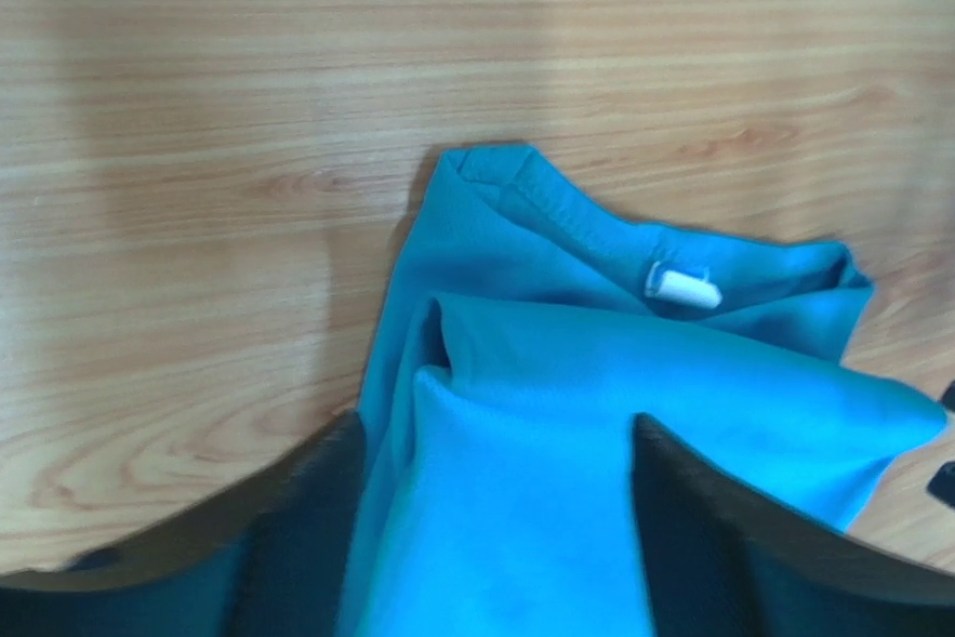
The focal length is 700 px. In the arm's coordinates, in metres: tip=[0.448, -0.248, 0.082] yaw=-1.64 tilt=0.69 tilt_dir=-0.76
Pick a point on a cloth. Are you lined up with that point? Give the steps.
Cloth: at (495, 626)
Going straight down, the gripper lands at: (432, 368)
Error right in the picture ≈ 0.017 m
Error up in the picture ≈ -0.088 m
Picture right, in the arm's axes = (cos(yaw), sin(yaw)) = (cos(-1.64), sin(-1.64)) = (-0.069, -0.998)
Picture up, in the arm's axes = (-sin(yaw), cos(yaw)) = (0.998, -0.069)
Move = error right × picture right + error up × picture up = 0.017 × (-0.069, -0.998) + (-0.088) × (0.998, -0.069) = (-0.089, -0.011) m
Target = tip + move = (0.448, -0.248) + (-0.089, -0.011) = (0.359, -0.259) m
Length of the move = √((-0.089)² + (-0.011)²) = 0.090 m
Lined up (within 0.02 m)? 0.090 ≥ 0.02, so no
